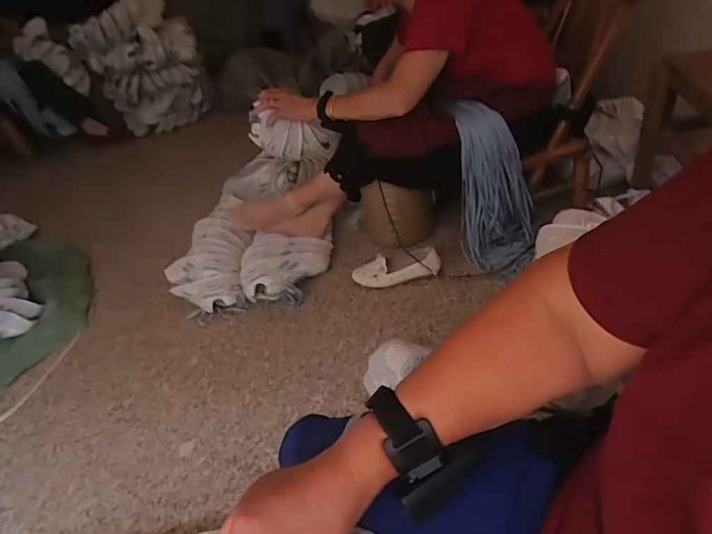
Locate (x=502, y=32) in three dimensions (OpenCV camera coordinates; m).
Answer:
(0.377, -0.601, 1.186)

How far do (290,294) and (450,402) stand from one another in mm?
1005

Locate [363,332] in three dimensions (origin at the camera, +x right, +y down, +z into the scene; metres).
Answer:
(0.019, 0.159, 1.154)

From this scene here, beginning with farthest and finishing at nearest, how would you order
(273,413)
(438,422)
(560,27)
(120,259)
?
(120,259) > (560,27) > (273,413) > (438,422)

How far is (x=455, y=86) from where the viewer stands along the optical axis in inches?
41.65

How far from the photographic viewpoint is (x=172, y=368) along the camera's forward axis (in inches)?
47.56

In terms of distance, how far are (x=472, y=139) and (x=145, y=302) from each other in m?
1.03

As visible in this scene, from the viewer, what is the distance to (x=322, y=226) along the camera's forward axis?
136.9 centimetres

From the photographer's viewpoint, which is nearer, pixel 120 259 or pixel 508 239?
pixel 508 239

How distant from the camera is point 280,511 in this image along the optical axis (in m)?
0.32

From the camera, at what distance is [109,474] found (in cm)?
100.7

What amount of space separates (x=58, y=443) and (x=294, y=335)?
54.8 centimetres

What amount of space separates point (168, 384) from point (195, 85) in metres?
1.84

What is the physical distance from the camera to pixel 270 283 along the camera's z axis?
1.27 metres

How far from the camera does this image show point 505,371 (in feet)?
1.03

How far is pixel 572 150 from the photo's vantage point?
115.4 cm

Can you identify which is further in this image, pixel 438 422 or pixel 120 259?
pixel 120 259

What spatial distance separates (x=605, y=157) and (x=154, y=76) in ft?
7.26

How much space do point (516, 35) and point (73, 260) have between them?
1487 millimetres

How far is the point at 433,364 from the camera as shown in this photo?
340 mm

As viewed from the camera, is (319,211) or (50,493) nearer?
(50,493)

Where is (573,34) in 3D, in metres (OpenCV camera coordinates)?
(0.548, -0.586, 1.148)

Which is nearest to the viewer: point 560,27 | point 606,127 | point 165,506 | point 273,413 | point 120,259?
point 165,506
